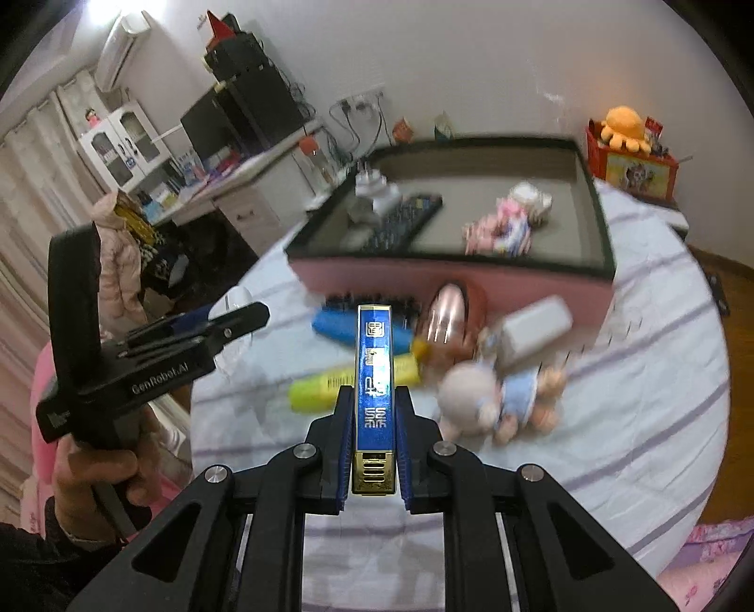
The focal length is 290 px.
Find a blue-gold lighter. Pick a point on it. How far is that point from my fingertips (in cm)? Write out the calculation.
Where the fingertips would meet: at (373, 402), depth ≈ 12.9 cm
Blue-gold lighter: at (372, 411), depth ≈ 10.4 cm
Ahead = object depth - fingertip depth = 10.4 - 12.9 = -2.5 cm
Right of the fingertips ≈ -0.1 cm
Down from the fingertips ≈ -0.4 cm
Straight-line distance = √(ahead² + right² + down²) = √((-2.5)² + (-0.1)² + (-0.4)²) = 2.5 cm
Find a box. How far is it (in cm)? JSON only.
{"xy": [569, 262], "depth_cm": 14.3}
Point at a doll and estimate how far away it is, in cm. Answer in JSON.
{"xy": [475, 404], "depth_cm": 14.7}
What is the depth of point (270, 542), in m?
0.044
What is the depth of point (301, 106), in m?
1.066
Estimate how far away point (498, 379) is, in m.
0.172
